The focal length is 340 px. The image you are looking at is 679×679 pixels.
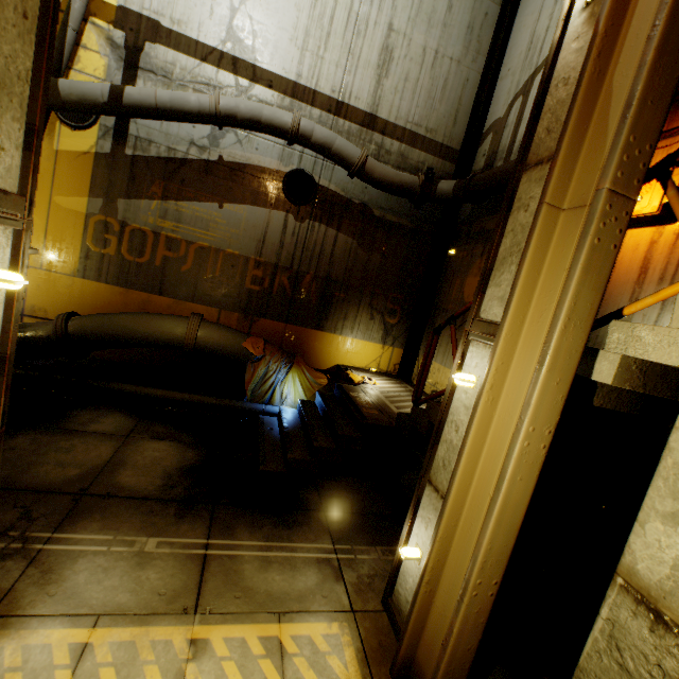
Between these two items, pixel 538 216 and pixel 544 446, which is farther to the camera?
pixel 538 216

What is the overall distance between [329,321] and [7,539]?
6842 mm

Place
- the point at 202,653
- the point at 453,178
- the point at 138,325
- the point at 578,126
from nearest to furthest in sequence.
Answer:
the point at 578,126, the point at 202,653, the point at 138,325, the point at 453,178

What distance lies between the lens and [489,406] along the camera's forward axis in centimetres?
258

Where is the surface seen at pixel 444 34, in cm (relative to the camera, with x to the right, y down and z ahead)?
(255, -743, 827)

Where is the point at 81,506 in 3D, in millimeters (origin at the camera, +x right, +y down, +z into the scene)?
(-2928, 1894, 3848)

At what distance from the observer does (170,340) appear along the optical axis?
275 inches

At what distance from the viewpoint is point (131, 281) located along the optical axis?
303 inches

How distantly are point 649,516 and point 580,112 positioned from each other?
106 inches

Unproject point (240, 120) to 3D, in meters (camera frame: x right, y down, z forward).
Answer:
(-1.93, -4.26, 6.59)

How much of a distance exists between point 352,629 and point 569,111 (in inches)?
183

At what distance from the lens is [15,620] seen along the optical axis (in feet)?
8.61

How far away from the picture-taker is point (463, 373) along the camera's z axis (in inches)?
117

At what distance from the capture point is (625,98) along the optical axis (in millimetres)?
2135

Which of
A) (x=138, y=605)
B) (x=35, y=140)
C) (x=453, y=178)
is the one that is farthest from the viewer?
(x=453, y=178)

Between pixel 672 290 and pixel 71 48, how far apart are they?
986 centimetres

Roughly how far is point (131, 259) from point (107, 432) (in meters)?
4.06

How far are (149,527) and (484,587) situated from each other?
3.47m

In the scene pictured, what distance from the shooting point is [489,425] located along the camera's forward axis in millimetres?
2615

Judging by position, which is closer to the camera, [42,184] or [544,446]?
[544,446]

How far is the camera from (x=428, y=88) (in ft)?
27.7

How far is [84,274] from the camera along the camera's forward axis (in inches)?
294

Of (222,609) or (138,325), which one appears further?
(138,325)
